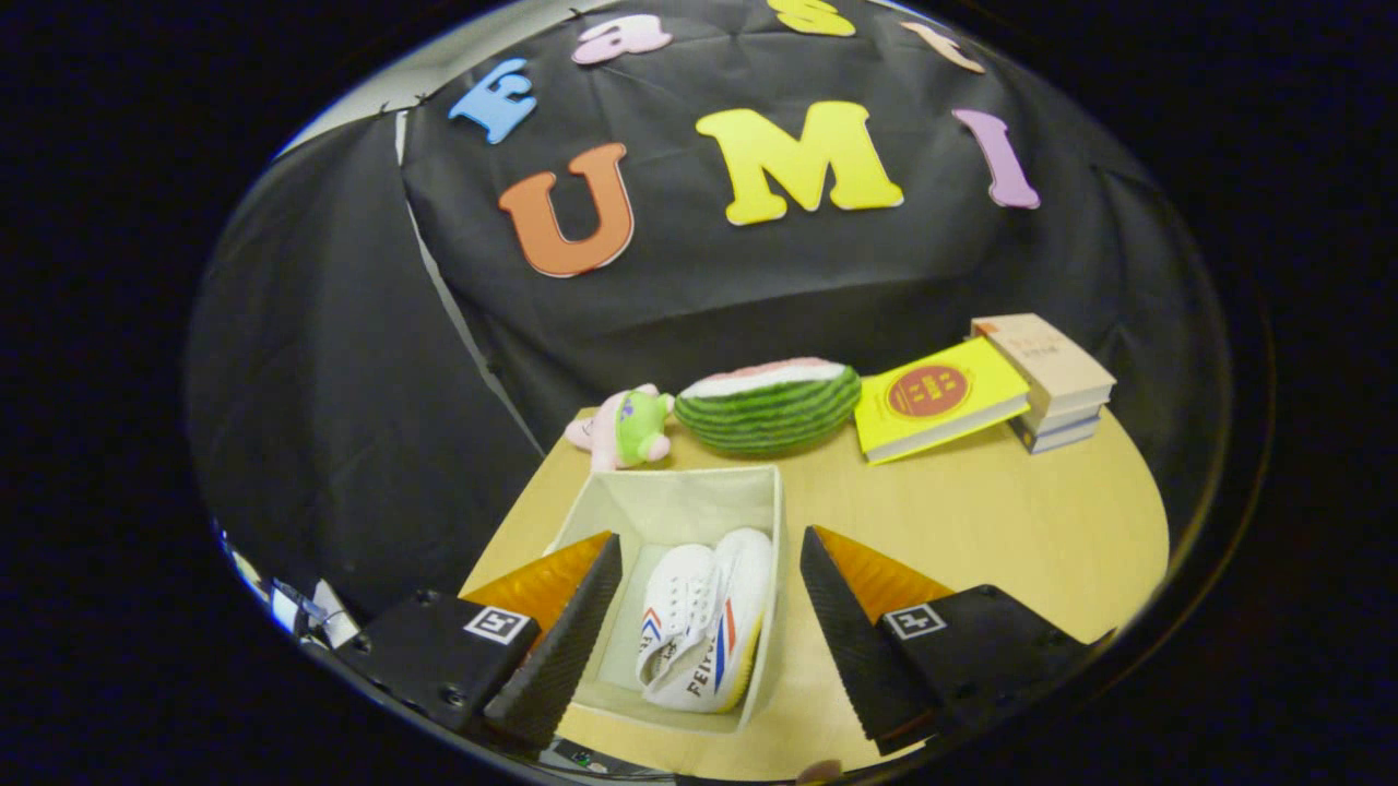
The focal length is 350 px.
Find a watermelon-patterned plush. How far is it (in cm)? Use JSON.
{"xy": [759, 411], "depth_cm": 49.0}
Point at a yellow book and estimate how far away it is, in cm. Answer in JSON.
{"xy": [958, 391], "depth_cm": 43.4}
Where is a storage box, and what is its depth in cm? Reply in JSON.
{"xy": [667, 509], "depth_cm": 35.0}
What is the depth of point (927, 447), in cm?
43.6
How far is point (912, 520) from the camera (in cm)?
37.2
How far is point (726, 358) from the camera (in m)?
0.760
